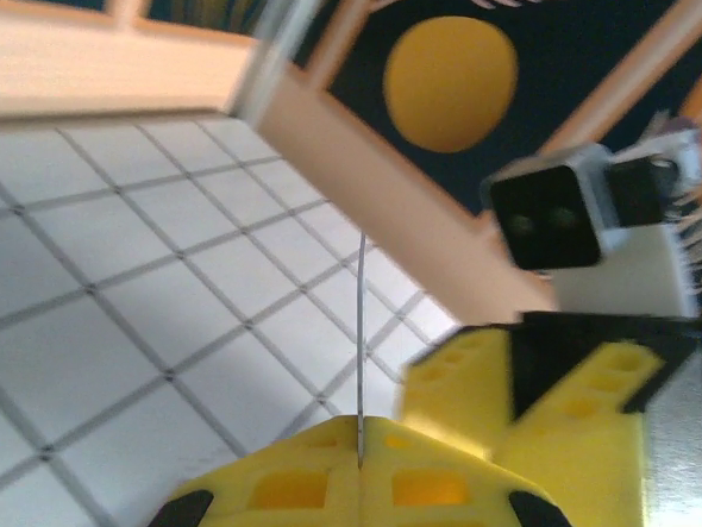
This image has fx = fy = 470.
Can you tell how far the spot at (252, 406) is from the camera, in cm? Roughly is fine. About 40 centimetres.
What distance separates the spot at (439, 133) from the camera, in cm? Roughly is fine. About 67 centimetres.
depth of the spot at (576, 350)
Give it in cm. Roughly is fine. About 18 centimetres.
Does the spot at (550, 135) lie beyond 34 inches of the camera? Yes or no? No.
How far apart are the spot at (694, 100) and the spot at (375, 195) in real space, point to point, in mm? About 412 millimetres.
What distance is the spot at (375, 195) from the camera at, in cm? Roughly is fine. About 74 centimetres.
